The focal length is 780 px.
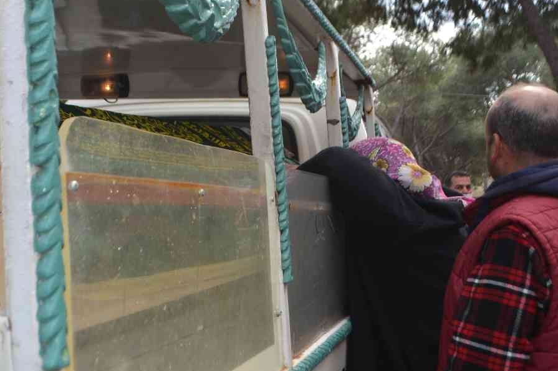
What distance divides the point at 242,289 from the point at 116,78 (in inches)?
91.5

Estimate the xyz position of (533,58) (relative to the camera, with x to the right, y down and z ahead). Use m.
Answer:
(8.50, -4.29, 26.96)

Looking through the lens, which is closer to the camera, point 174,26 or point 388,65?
point 174,26

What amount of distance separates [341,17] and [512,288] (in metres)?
8.06

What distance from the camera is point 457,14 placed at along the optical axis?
10205 mm

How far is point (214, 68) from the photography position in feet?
12.2

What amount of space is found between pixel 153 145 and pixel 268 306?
73cm

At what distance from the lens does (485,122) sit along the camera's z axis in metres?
2.21

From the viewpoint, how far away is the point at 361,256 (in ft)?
9.69

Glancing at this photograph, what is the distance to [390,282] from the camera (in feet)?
9.61

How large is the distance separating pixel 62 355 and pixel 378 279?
2.03 m

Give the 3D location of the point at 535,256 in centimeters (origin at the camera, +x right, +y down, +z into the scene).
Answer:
(59, 16, 188)

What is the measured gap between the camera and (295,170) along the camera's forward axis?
8.14 ft

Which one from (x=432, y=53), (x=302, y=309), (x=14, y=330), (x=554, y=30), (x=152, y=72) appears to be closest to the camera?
(x=14, y=330)

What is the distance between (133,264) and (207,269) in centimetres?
33

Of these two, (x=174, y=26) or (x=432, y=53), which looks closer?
(x=174, y=26)

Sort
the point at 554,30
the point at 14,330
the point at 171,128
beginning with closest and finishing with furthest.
the point at 14,330
the point at 171,128
the point at 554,30

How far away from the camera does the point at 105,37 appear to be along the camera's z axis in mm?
3069

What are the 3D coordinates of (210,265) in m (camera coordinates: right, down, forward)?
(-0.14, 0.17, 1.62)

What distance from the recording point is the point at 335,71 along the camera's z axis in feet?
10.7

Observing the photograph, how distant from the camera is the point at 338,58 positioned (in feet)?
11.0

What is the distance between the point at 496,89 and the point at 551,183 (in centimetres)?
3154

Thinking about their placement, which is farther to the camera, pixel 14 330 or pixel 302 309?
pixel 302 309
